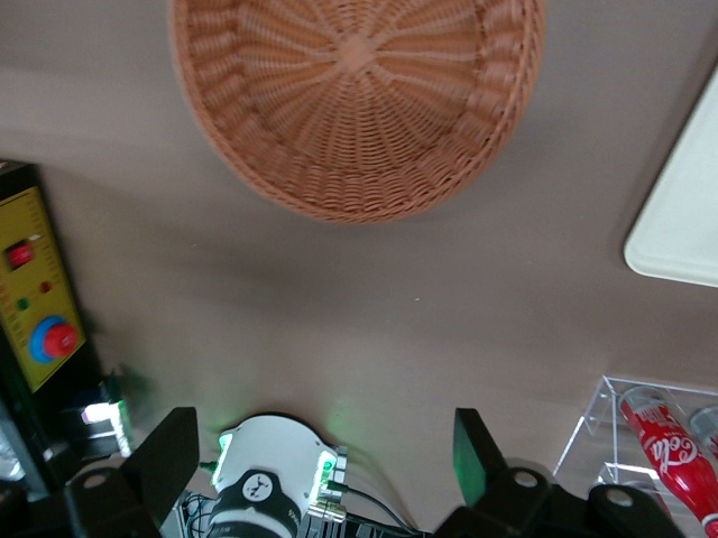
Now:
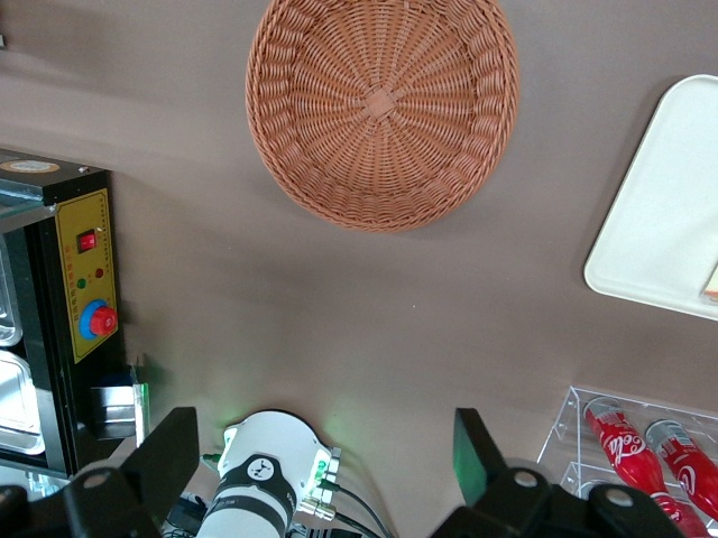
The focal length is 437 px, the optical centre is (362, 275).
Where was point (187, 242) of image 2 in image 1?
[145, 242]
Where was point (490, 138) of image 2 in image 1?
[505, 93]
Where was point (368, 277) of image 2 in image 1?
[360, 270]
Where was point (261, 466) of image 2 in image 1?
[258, 484]
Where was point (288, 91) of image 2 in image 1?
[233, 47]
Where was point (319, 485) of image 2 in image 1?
[326, 488]
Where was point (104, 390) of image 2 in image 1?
[78, 410]
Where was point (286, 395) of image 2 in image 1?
[282, 397]
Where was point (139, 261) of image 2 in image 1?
[94, 266]
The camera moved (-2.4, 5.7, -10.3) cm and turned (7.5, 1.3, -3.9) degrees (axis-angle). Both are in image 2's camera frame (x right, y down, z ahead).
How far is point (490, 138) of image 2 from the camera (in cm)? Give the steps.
Same point in image 1: (505, 93)
Lens distortion: small
With the camera's turn undone = (505, 93) rotated by (-7.5, -1.3, 3.9) degrees = (498, 167)
Parallax in y = 167 − 138 = 29 px
Pixels from centre = 167 − 275 = -108 px
Depth = (focal length × move down − pixels from centre × move ahead) ÷ parallax = (437 × 5.7 − (-108) × (-10.3)) ÷ 29 = (2490.9 − 1112.4) ÷ 29 = 1378.5 ÷ 29 = 47.5 cm
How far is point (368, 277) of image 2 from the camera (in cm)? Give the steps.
Same point in image 1: (360, 270)
Lens distortion: small
With the camera's turn undone = (360, 270) rotated by (-7.5, -1.3, 3.9) degrees = (348, 327)
Parallax in y = 327 − 277 = 50 px
Pixels from centre = 327 − 275 = 52 px
Depth = (focal length × move down − pixels from centre × move ahead) ÷ parallax = (437 × 5.7 − 52 × (-10.3)) ÷ 50 = (2490.9 − (-535.6)) ÷ 50 = 3026.5 ÷ 50 = 60.5 cm
